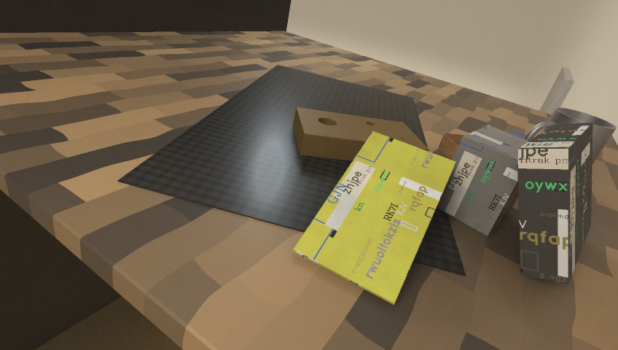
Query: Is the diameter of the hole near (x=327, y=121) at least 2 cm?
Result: Yes
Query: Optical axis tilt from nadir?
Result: About 61 degrees
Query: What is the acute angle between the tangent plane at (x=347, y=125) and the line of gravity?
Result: About 90 degrees
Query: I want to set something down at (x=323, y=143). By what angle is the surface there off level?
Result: About 90 degrees
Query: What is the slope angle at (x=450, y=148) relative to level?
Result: About 90 degrees
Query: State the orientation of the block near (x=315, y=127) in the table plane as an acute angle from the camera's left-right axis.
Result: About 8 degrees
